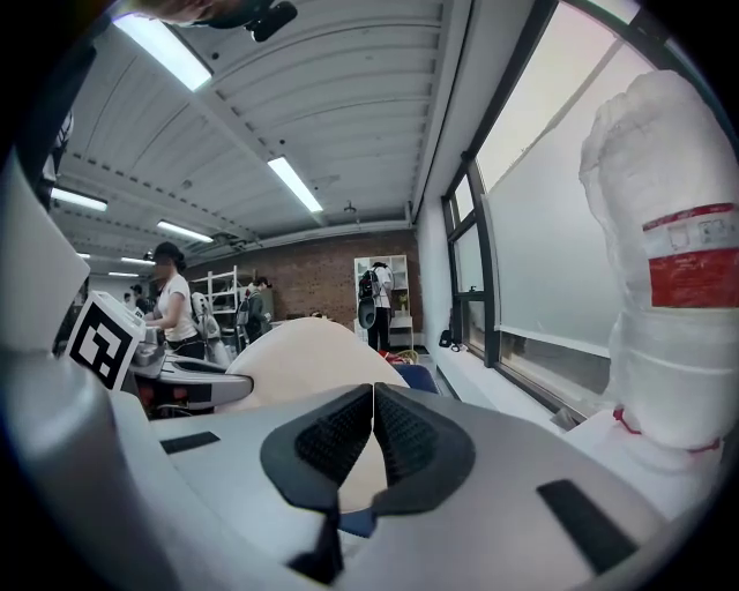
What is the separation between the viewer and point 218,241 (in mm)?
3315

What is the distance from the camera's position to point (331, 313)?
151.05 inches

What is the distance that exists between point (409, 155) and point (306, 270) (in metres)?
3.085

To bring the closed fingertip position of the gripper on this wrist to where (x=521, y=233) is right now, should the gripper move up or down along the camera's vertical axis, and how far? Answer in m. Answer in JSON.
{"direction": "up", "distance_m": 0.544}

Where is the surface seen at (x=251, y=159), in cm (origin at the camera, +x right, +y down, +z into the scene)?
(-141.2, -156.7, 144.8)

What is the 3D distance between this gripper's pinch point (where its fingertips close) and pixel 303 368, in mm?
144

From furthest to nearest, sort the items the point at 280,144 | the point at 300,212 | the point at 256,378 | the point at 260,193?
the point at 300,212
the point at 260,193
the point at 280,144
the point at 256,378

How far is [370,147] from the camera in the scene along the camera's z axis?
179.7 centimetres

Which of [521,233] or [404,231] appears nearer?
[521,233]

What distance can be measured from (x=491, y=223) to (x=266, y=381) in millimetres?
1999

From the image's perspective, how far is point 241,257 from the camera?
3.966 m

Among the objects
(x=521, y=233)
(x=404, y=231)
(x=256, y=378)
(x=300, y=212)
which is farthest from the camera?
(x=404, y=231)

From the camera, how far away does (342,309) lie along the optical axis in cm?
382.2

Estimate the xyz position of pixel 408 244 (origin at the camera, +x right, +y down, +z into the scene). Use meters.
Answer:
(0.743, -1.159, 3.739)

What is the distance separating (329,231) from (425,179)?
2.100 metres

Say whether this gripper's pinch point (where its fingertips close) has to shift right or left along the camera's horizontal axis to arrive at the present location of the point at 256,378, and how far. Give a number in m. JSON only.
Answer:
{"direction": "left", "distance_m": 0.144}

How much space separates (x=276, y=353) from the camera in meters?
0.207

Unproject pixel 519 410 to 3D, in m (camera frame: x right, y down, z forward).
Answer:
(0.898, 0.709, 0.785)

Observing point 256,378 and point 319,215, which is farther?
point 319,215

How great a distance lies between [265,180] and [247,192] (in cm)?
45.9

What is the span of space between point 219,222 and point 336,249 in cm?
262.9

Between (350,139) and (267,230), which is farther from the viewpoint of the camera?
(267,230)

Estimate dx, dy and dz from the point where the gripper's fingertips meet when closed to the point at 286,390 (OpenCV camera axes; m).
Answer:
(-0.107, 0.070, 0.092)

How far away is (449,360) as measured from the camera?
74.71 inches

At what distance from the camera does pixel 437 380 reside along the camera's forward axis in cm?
212.5

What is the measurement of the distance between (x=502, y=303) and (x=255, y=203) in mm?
4002

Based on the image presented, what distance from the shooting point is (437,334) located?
250.5 cm
